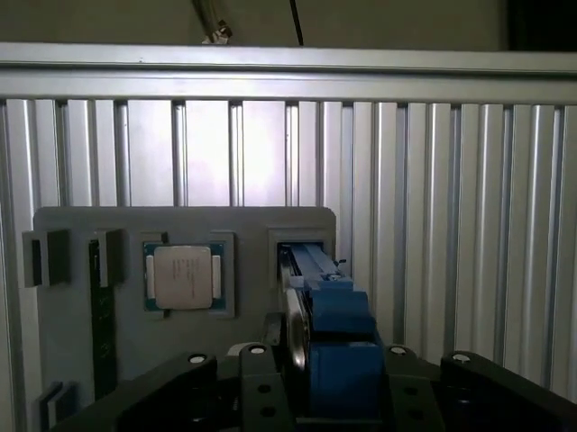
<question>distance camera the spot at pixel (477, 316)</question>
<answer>about 0.27 meters</answer>
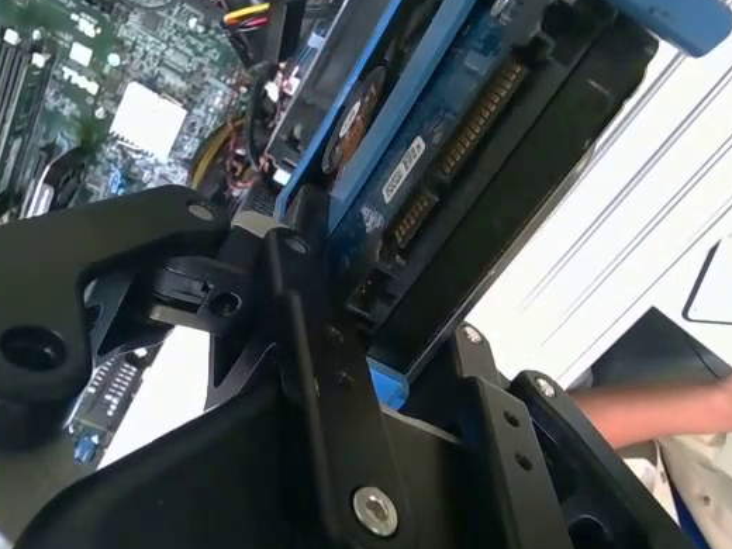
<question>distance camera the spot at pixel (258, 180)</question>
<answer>about 0.36 meters</answer>
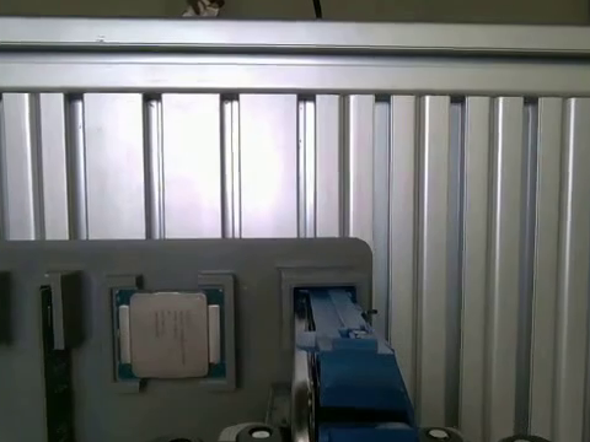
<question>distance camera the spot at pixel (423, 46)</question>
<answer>about 0.26 meters</answer>
